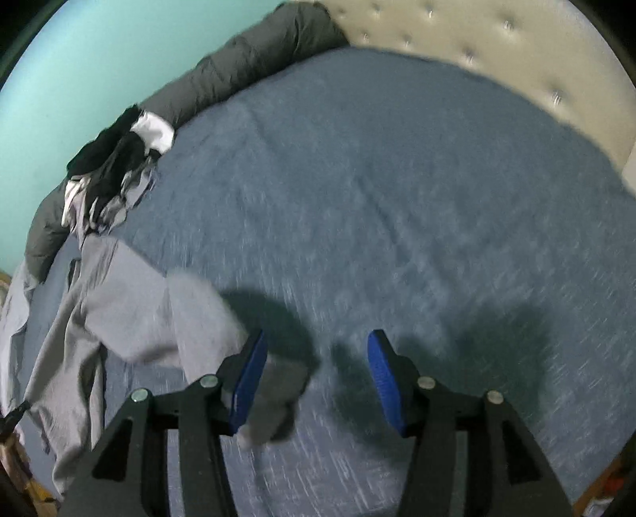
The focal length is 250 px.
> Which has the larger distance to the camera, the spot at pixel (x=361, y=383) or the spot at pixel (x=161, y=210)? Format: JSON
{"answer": "spot at pixel (x=161, y=210)"}
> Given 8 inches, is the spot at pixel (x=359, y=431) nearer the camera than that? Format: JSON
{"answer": true}
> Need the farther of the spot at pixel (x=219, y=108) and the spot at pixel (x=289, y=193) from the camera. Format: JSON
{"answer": "spot at pixel (x=219, y=108)"}
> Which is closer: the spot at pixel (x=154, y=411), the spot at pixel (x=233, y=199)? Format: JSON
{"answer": "spot at pixel (x=154, y=411)"}
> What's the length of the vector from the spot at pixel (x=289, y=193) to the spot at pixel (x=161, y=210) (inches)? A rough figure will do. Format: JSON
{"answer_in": 11}
